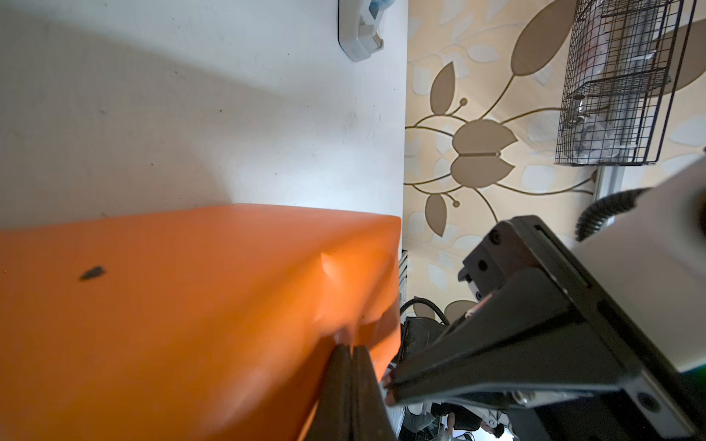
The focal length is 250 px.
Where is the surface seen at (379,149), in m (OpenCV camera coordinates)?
(0.051, -0.123, 0.457)

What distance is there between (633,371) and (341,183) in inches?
11.52

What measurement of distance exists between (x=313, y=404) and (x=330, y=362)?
0.48 inches

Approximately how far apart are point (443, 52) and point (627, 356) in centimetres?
65.7

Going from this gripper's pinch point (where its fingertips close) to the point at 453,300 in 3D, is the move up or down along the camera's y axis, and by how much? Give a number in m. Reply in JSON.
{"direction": "down", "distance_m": 0.162}

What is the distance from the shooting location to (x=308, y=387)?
0.077m

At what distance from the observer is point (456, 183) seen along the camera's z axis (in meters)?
0.630

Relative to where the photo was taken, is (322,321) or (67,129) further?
(67,129)

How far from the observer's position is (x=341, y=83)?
1.042ft

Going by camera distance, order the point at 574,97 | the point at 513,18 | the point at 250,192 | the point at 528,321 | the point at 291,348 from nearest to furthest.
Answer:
the point at 291,348, the point at 528,321, the point at 250,192, the point at 574,97, the point at 513,18

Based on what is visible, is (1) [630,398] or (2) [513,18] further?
(2) [513,18]

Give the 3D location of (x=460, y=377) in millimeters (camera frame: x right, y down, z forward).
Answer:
(43, 59, 97)

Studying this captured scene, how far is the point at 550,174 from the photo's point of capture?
1.763 ft

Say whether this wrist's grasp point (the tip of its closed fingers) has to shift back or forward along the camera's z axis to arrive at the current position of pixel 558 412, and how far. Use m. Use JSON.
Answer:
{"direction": "forward", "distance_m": 0.028}

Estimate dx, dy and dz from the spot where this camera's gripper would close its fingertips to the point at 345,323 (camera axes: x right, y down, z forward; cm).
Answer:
(-0.2, -1.4, 0.0)

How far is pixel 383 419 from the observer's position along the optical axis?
61 mm

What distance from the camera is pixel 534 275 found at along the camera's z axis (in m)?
0.114

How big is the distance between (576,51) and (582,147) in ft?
0.543

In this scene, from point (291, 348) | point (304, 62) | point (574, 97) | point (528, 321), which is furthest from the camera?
point (574, 97)

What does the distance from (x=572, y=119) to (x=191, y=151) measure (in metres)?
0.567

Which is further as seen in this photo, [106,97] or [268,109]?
[268,109]

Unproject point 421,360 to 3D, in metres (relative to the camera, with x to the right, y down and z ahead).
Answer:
(0.029, 0.055, 0.102)

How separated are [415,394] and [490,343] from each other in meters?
0.036

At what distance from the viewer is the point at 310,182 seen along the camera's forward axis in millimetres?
277

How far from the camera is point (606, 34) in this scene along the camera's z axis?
36.5 centimetres

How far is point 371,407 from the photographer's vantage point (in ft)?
0.210

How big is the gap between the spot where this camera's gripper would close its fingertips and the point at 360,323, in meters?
0.015
